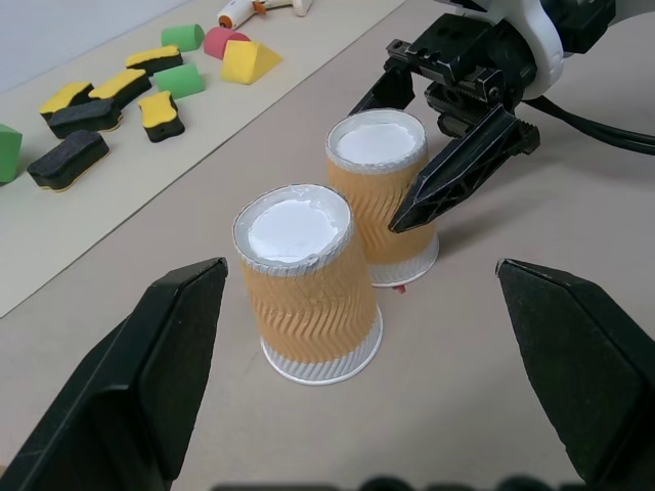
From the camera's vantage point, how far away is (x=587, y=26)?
0.641ft

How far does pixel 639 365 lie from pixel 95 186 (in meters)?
0.410

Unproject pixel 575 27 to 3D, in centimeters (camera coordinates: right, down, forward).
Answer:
(12.2, -10.9, 19.6)

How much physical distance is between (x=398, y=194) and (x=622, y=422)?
0.501 ft

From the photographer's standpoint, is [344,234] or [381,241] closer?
[344,234]

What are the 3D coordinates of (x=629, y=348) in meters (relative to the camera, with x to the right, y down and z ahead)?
(0.048, 0.016, 0.063)

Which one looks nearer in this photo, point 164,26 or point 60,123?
point 60,123

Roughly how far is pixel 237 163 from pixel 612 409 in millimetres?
340

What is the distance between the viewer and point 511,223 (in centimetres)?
26.8

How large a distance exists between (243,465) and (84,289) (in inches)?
7.03

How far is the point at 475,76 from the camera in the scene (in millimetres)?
208

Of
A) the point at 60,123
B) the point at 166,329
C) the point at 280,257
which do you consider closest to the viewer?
the point at 166,329

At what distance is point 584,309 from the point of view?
0.234ft

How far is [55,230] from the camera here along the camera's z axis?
33.5cm

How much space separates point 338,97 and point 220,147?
0.130 metres

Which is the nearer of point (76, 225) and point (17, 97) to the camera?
point (76, 225)

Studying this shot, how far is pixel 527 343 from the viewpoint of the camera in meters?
0.091

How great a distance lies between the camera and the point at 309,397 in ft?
0.692

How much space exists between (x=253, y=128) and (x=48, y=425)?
373 mm

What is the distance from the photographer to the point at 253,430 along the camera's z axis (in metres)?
0.204

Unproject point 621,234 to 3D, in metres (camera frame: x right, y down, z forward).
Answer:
(0.183, -0.008, 0.248)

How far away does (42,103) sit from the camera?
0.514m

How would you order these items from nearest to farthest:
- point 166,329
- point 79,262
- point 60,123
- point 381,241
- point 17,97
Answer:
1. point 166,329
2. point 381,241
3. point 79,262
4. point 60,123
5. point 17,97
